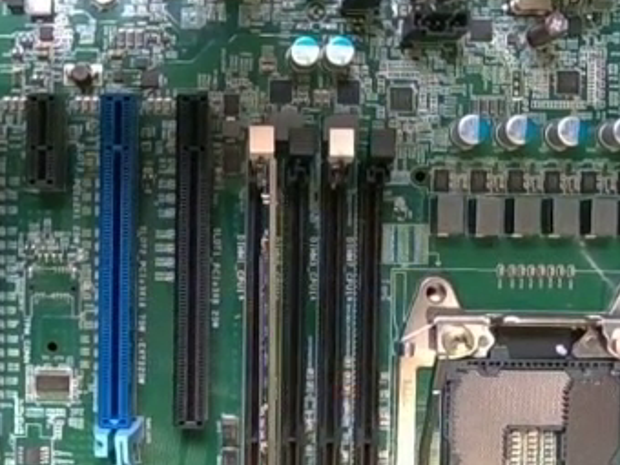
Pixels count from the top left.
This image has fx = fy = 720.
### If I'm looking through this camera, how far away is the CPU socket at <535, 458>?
8.2 inches

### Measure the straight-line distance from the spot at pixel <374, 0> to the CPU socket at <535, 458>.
5.3 inches

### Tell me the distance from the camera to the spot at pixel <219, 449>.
7.9 inches

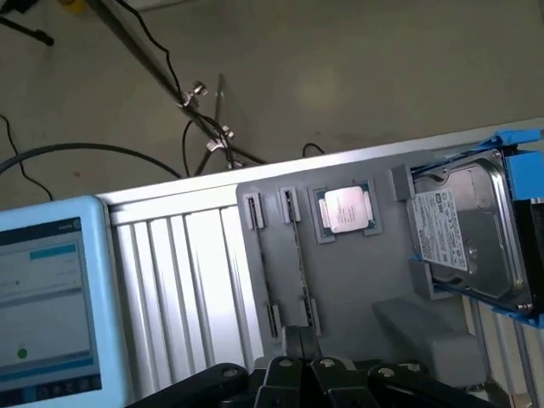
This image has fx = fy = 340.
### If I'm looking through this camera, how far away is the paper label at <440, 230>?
10.6 inches

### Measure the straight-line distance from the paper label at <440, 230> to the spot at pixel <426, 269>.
1.9 inches

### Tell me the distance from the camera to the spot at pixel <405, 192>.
12.3 inches

